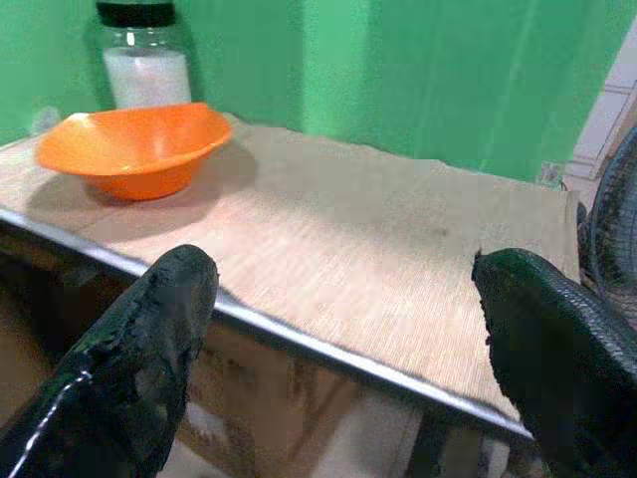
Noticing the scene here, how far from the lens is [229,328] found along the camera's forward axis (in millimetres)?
279

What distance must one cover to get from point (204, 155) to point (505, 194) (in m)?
0.313

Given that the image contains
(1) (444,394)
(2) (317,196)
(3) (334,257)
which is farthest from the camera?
(2) (317,196)

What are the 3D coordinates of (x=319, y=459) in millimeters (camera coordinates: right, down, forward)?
(3, 465, 832)

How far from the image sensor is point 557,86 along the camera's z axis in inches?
15.84

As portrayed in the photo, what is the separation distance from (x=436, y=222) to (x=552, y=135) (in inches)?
6.77

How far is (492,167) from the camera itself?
47.0 cm

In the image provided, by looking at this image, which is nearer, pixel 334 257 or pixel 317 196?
pixel 334 257

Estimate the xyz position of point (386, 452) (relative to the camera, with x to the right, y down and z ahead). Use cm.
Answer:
(14.2, 45.6, 84.2)

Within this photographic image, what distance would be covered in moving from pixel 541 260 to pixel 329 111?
48.5 centimetres

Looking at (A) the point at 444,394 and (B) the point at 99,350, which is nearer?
(B) the point at 99,350

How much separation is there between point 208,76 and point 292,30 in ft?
0.528

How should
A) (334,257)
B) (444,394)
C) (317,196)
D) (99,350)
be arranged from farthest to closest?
(317,196), (334,257), (444,394), (99,350)

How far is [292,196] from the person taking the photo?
41.0cm

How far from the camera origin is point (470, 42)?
0.420 metres

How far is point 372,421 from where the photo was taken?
89.1 cm

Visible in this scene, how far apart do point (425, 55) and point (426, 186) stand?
147 millimetres

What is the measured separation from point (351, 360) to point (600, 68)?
1.201ft

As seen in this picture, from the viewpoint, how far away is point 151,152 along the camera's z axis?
1.555ft

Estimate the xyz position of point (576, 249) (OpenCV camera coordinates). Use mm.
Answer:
(227, 14, 355)

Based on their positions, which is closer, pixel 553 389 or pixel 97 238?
pixel 553 389

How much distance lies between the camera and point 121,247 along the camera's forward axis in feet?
1.068

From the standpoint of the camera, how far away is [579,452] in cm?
6.5
